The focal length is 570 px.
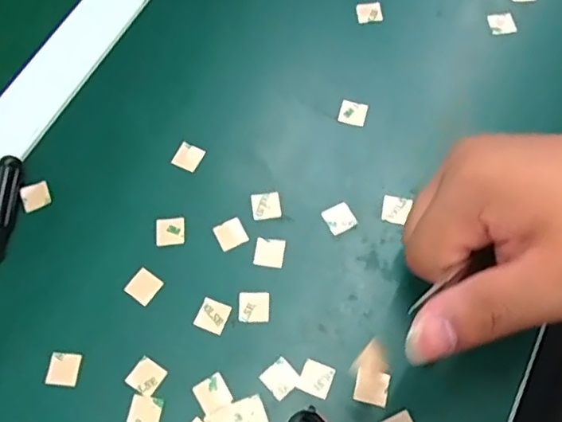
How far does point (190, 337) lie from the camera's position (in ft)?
0.952

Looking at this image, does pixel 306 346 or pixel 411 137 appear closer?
pixel 306 346

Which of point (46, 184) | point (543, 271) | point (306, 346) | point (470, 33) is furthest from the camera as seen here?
point (470, 33)

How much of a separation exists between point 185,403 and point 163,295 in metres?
0.057

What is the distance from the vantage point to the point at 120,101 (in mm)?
361

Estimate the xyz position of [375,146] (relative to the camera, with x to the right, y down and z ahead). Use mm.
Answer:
(55, -38, 331)

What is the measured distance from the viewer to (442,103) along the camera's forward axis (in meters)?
0.342

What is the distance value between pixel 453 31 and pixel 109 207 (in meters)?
0.240

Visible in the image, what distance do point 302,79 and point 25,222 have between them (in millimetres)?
184

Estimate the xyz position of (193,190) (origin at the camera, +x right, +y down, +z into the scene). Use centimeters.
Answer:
(-5.0, -1.2, 32.3)

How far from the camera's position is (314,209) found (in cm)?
31.5

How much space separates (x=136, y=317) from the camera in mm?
296

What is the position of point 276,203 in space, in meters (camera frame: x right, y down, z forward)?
(-0.002, -0.004, 0.318)

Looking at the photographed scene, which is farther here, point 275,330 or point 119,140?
point 119,140

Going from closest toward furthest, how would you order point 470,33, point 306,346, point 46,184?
point 306,346 < point 46,184 < point 470,33

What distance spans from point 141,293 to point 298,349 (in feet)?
0.288

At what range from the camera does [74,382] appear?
0.284 m

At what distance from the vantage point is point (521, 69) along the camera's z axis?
1.160 feet

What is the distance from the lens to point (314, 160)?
32.7cm

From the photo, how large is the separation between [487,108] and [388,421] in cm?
19.0

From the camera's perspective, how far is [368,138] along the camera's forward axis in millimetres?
332

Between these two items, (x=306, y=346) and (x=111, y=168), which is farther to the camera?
(x=111, y=168)

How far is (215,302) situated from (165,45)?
0.194 metres
